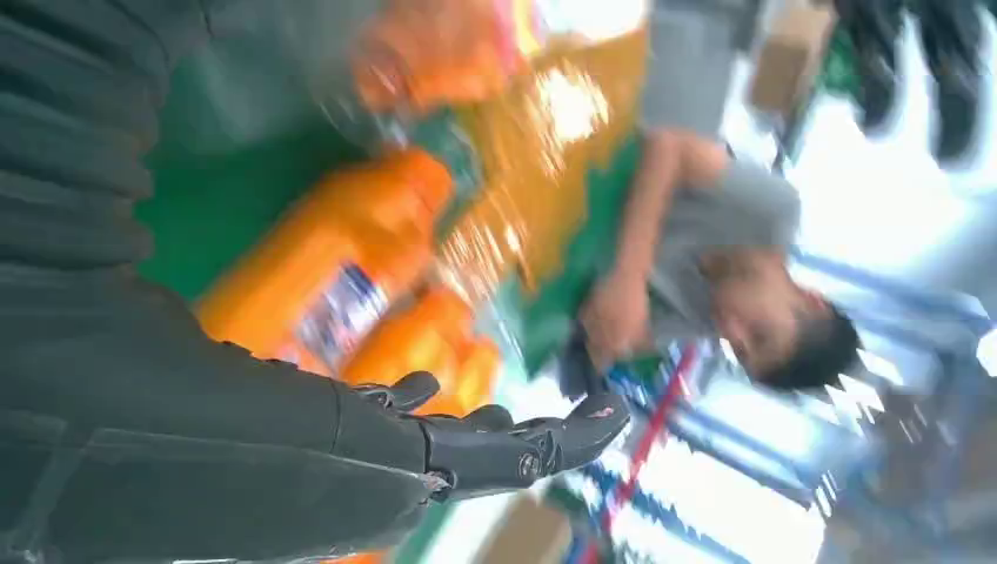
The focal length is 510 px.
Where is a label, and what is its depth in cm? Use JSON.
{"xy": [341, 320], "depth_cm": 27.1}
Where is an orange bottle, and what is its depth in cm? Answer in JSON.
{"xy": [299, 302], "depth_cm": 24.5}
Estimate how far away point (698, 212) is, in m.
0.873
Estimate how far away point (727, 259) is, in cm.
87.3
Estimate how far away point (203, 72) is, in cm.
22.6
